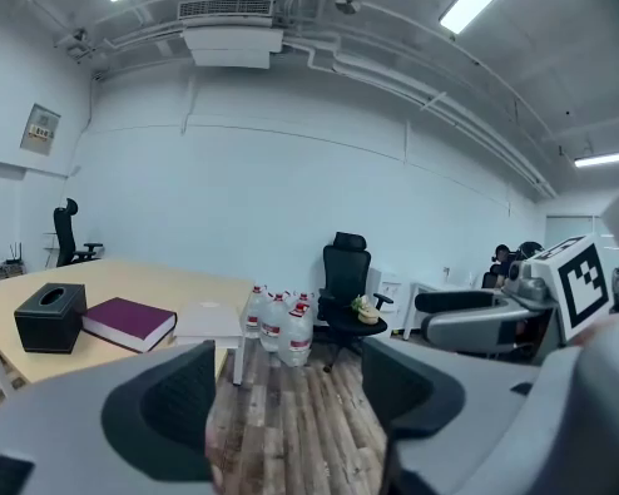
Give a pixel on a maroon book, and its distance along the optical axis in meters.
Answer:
(132, 322), 0.32 meters
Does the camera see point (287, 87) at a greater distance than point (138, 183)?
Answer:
Yes.
